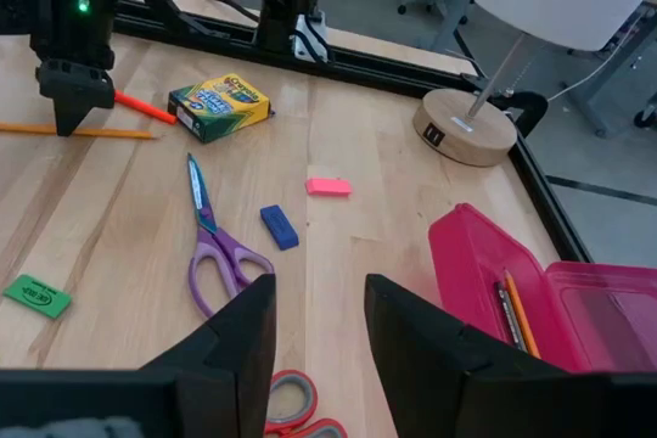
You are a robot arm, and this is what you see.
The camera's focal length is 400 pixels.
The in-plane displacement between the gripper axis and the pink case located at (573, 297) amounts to 285 mm right and 154 mm down.
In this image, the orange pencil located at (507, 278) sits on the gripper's right.
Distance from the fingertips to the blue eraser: 268 mm.
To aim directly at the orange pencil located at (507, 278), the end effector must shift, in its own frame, down.
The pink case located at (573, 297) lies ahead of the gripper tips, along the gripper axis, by 247 mm.
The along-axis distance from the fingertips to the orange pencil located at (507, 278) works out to 249 mm.
